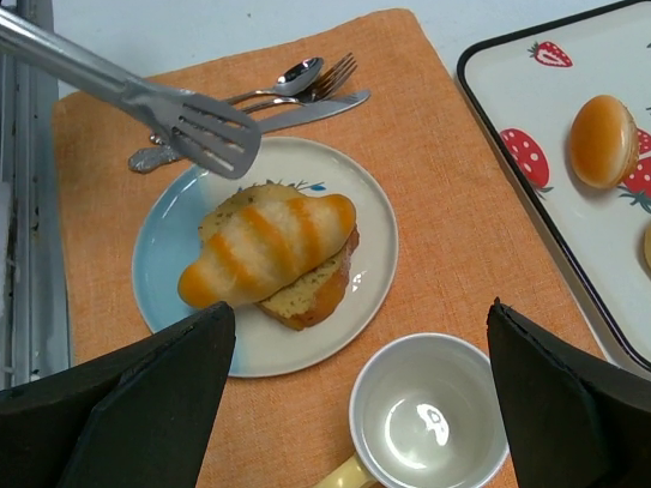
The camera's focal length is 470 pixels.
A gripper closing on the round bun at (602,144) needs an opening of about 5.6 centimeters.
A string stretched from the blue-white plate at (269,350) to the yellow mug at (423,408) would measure 11.8 centimeters.
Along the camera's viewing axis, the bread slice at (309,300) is 33.2 centimeters out.
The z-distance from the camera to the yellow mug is 31.9 centimeters.
